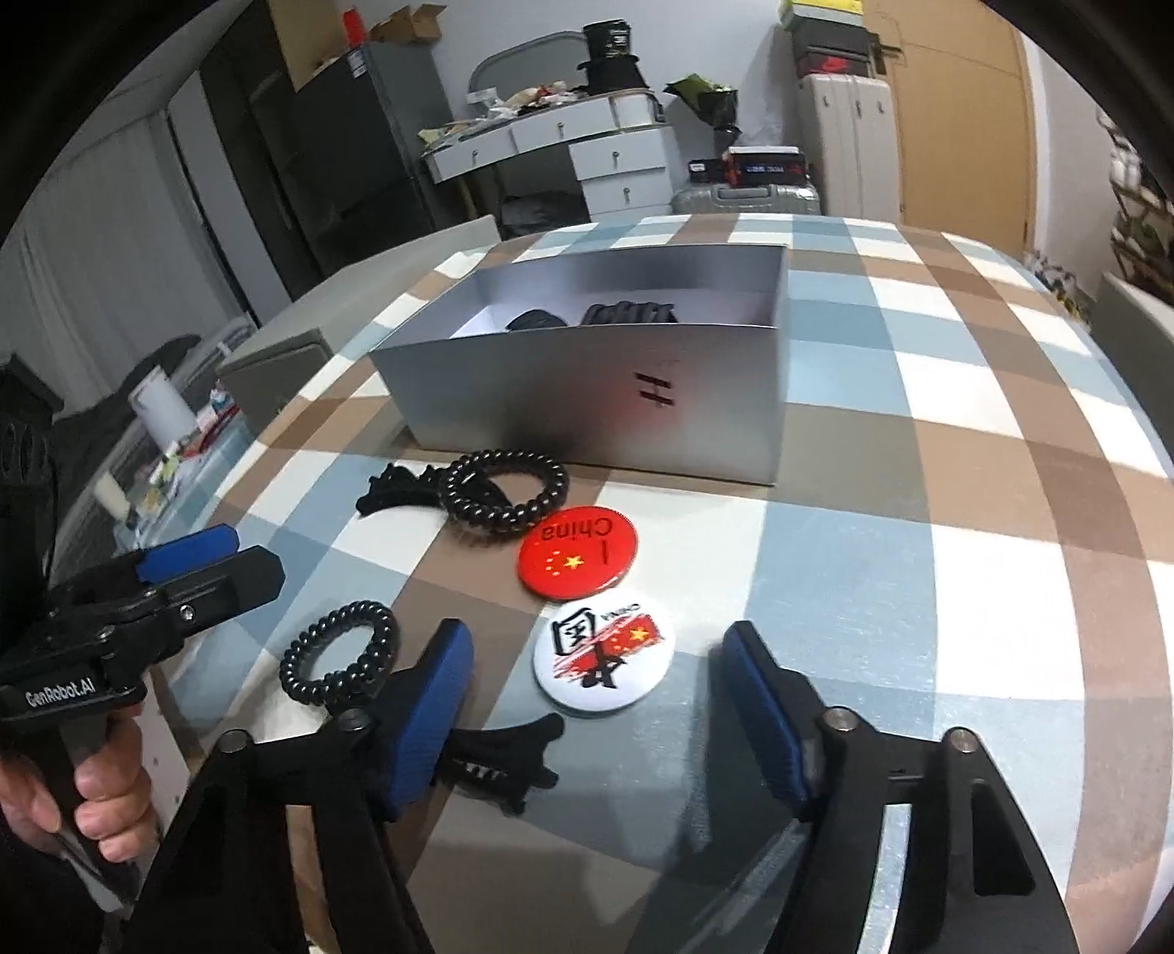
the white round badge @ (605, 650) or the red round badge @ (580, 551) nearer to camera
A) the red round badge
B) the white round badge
B
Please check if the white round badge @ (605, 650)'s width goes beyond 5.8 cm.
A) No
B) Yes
A
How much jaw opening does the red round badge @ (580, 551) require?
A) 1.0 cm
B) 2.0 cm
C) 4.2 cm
C
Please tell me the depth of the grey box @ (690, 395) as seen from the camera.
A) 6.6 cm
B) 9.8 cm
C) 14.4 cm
C
